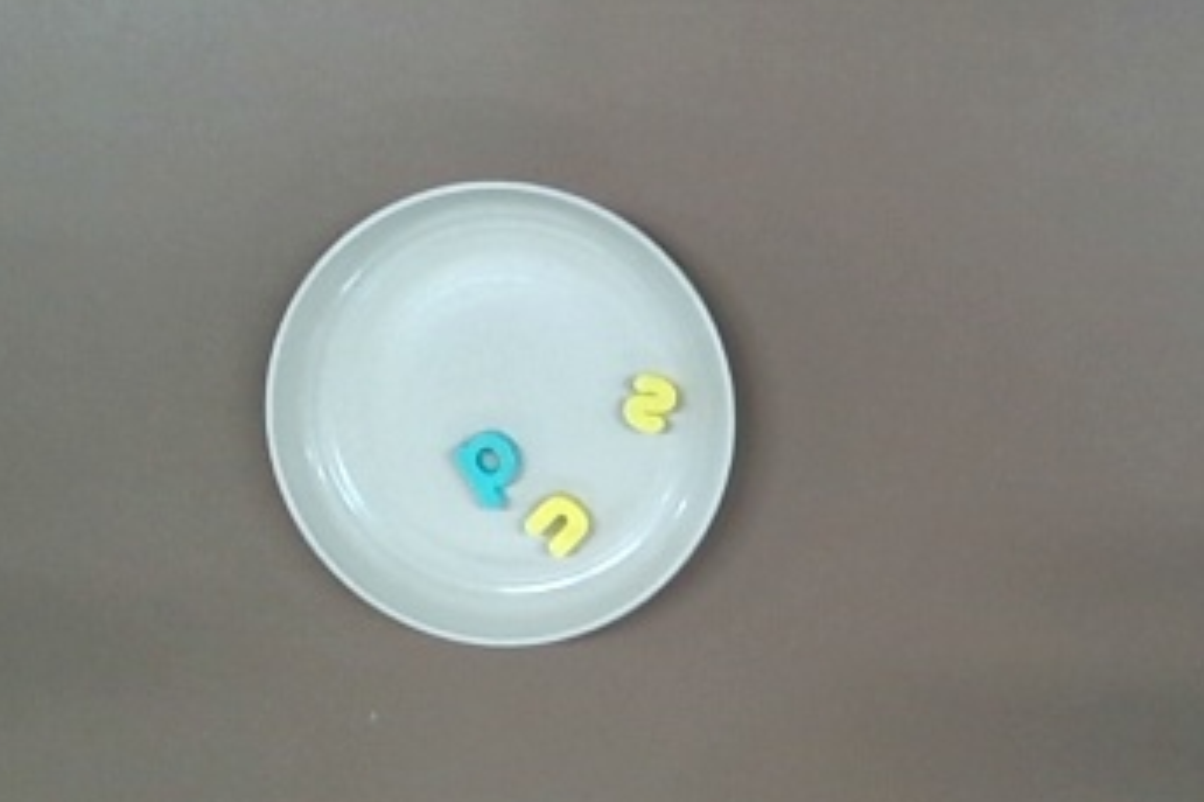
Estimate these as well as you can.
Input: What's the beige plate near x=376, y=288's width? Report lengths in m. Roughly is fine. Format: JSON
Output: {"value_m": 0.20}
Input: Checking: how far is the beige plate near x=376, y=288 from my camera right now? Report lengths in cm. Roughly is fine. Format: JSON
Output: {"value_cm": 58}
